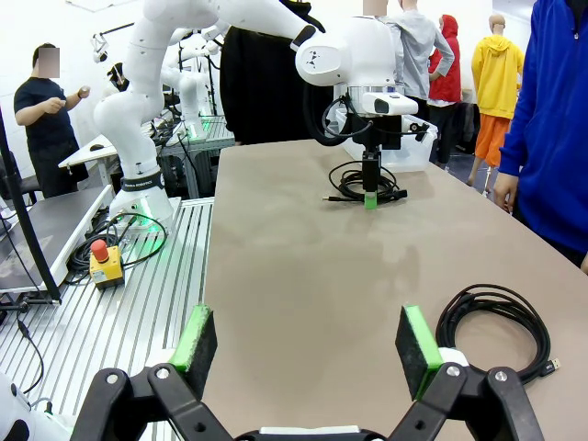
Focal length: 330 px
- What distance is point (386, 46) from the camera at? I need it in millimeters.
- ~488 mm.
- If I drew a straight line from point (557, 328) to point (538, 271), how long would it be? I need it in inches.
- ~5.1 in.
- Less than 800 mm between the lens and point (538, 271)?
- Yes.
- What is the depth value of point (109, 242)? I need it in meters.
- ~0.820 m.
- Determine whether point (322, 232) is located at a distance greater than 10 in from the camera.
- Yes.
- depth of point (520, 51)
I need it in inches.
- ~79.1 in.
